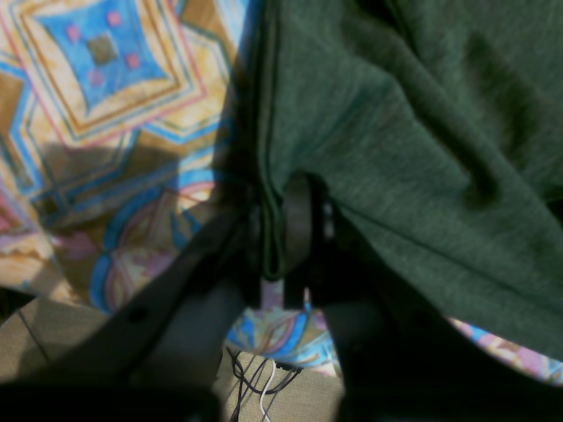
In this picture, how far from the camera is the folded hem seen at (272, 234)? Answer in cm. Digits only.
10.1
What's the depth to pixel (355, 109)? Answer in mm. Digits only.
112
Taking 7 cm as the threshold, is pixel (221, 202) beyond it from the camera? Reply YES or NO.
YES
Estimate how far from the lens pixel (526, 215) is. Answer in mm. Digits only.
126
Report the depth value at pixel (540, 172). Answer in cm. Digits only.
13.0
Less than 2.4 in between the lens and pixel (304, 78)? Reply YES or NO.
NO
